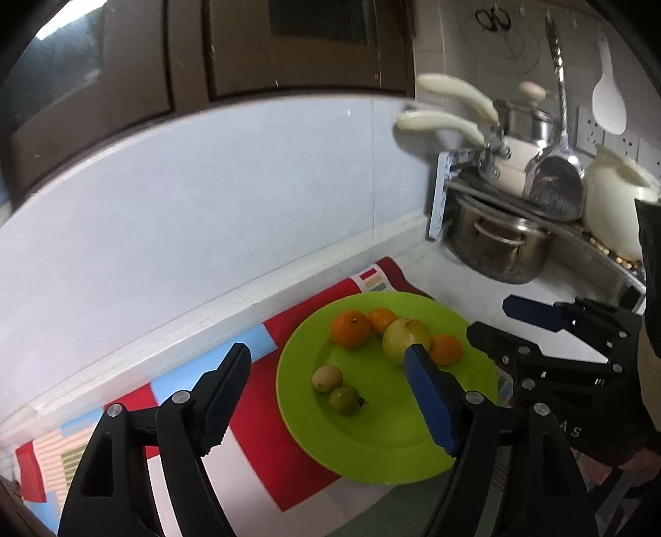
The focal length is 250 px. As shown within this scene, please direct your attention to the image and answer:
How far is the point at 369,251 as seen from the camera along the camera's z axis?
35.6 centimetres

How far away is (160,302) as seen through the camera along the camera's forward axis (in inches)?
8.62

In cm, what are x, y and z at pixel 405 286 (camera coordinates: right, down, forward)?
(10.7, 0.8, 33.6)

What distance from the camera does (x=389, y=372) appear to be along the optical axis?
24.0 cm

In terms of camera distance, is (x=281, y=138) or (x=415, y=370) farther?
(x=281, y=138)

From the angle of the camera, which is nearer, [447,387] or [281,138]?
[447,387]

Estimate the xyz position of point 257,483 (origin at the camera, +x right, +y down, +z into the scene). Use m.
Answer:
(-0.061, 0.174, 0.160)

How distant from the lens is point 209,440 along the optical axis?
0.208 feet

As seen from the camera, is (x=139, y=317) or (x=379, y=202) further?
(x=379, y=202)

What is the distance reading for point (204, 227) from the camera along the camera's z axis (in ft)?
0.712

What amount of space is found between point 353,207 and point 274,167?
4.97 inches

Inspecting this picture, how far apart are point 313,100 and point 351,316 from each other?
229 mm

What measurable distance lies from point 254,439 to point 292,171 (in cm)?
26.6

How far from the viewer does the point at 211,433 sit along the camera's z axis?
65mm

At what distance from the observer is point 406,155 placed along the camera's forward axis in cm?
33.1

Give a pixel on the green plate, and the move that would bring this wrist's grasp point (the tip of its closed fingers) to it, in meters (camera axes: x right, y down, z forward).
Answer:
(371,451), offset (0.036, 0.106, 0.043)

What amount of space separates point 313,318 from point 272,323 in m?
0.049

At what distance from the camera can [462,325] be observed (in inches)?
10.10
